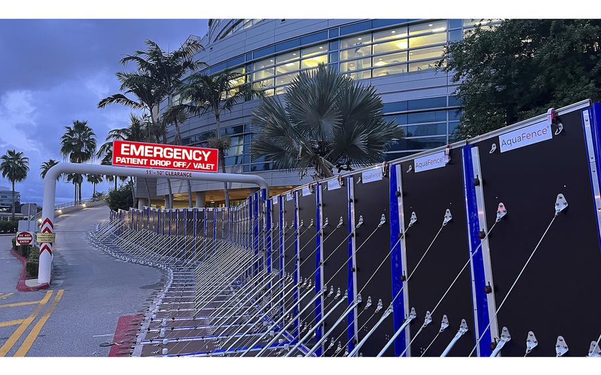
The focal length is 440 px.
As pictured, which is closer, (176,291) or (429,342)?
(429,342)

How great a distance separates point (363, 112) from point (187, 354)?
341 inches

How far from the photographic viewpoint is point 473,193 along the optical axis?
3.47m

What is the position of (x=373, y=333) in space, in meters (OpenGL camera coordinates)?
(0.81, -1.62, -4.87)

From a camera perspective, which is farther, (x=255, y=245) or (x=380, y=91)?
(x=380, y=91)

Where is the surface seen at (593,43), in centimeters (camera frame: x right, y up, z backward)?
(716, 351, -1069)

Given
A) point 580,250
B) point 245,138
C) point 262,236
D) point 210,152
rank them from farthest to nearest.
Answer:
1. point 245,138
2. point 210,152
3. point 262,236
4. point 580,250

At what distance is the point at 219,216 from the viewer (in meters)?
16.8

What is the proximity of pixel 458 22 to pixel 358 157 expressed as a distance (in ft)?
40.7

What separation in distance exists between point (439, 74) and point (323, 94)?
11780 millimetres

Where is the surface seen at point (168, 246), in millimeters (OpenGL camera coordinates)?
(-6438, -2888, -21375)

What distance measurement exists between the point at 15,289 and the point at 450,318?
1234cm

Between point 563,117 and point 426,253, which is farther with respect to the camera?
point 426,253

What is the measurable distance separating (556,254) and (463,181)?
97 centimetres

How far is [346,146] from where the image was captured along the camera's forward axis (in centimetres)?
1259

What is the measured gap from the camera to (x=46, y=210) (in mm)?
12719

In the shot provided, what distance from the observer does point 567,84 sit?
1090 centimetres

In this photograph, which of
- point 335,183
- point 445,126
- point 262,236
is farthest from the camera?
point 445,126

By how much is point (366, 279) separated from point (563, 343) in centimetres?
252

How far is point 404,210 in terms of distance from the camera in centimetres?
438

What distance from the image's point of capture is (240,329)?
306 inches

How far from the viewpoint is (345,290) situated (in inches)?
220

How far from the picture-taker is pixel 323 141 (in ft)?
40.9
